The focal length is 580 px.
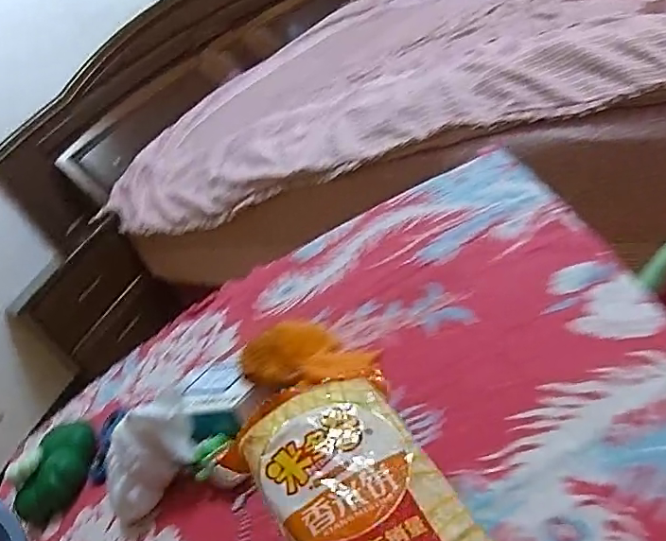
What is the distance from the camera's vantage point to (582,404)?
0.20 meters

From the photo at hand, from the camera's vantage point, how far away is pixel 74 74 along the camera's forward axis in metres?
2.07

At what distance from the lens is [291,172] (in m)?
1.14

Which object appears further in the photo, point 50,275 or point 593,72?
point 50,275

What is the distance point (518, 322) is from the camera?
26.7 centimetres

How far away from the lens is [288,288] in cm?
44.1

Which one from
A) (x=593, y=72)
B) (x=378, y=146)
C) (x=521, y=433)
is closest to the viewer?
(x=521, y=433)

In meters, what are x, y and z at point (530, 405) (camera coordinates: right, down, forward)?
(0.079, 0.053, 0.220)

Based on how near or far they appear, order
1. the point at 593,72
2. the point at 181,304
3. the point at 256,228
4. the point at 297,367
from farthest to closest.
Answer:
the point at 181,304, the point at 256,228, the point at 593,72, the point at 297,367

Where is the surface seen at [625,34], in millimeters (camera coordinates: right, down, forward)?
(367, -347, 673)

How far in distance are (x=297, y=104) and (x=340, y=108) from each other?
0.41m

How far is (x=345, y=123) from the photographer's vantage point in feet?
3.56

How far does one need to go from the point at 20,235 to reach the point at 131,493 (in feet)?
6.47

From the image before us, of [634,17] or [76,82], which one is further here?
[76,82]

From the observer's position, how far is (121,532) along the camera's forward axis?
312mm

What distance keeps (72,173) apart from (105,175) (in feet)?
0.44

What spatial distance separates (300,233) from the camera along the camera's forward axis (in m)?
1.22

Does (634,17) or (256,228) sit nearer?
(634,17)

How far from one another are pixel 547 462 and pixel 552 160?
24.17 inches

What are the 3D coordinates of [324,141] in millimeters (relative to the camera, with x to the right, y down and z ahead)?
(-22, -252, 1110)

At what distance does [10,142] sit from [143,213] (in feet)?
2.37

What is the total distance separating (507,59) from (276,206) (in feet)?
1.86

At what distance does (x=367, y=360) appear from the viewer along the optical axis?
0.30 metres
